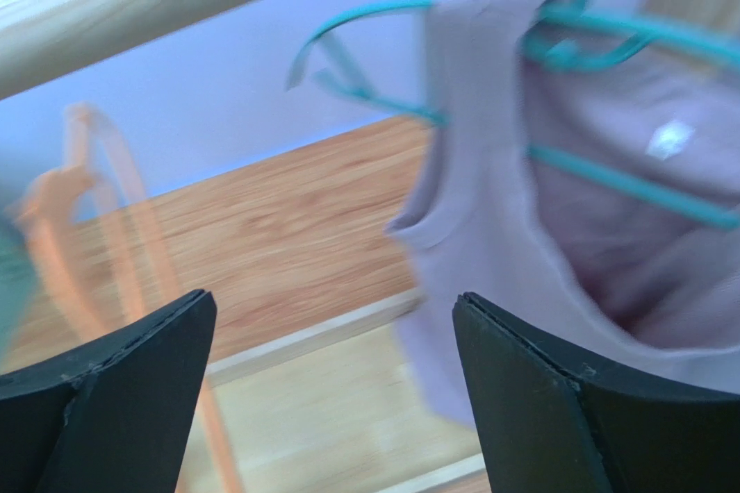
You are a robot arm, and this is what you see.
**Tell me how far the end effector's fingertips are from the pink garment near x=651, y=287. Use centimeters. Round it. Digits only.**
27

